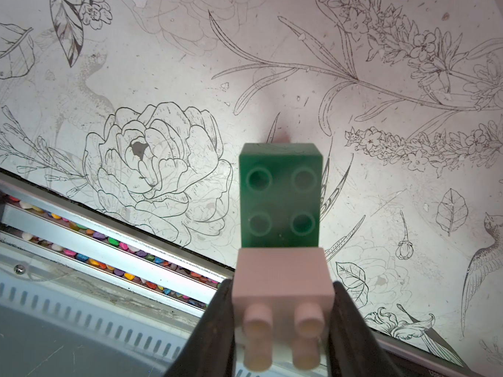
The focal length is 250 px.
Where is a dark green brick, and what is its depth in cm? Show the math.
Location: (280, 169)
Endpoints: (240, 195), (320, 195)
Span in pixels = 320 − 240 = 80 px
Physical span ≈ 3.0 cm
Depth = focal length × physical span / span in pixels = 250 × 3.0 / 80 = 9.4 cm
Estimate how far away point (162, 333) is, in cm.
27.1
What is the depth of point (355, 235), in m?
0.256
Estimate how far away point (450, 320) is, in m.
0.291
